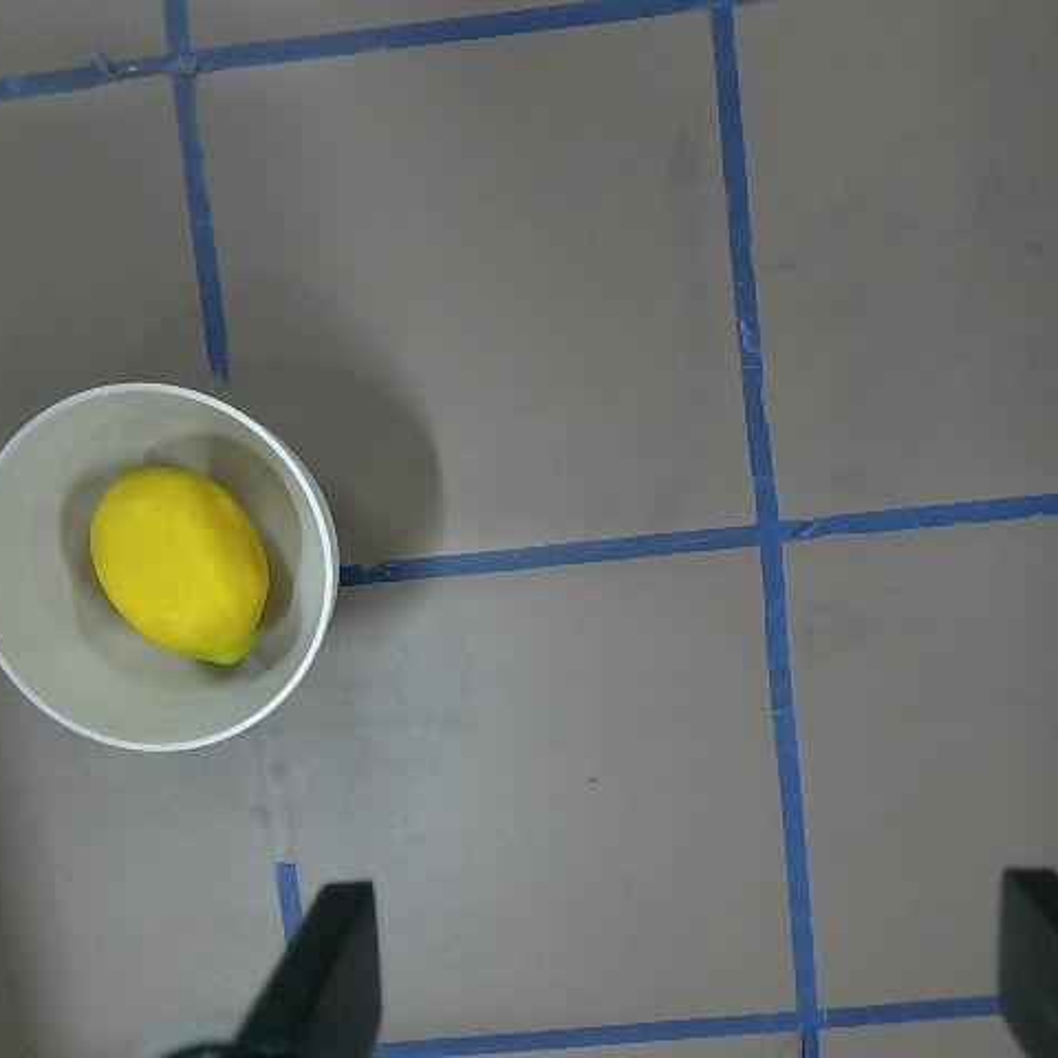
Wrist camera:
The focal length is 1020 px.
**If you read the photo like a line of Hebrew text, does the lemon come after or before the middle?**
after

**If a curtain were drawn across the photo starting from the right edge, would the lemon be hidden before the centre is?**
no

